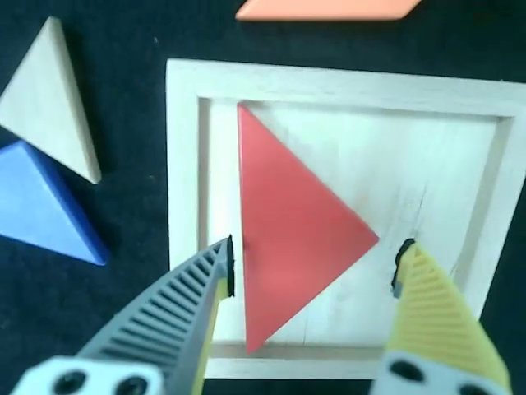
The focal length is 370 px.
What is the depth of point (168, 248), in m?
0.137
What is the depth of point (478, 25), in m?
0.119
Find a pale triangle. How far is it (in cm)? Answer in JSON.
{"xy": [45, 99], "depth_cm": 11.2}
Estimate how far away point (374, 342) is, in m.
0.156
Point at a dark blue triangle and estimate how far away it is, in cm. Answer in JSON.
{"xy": [41, 206], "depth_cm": 12.2}
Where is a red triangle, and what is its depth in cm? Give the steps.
Pixel: (288, 239)
Edge pixels: (242, 228), (365, 223)
Size in the image = √((365 - 242)² + (228 - 223)²) = 123 px
Physical size ≈ 4.4 cm
Depth = focal length × physical size / size in the image = 370 × 4.4 / 123 = 13.2 cm
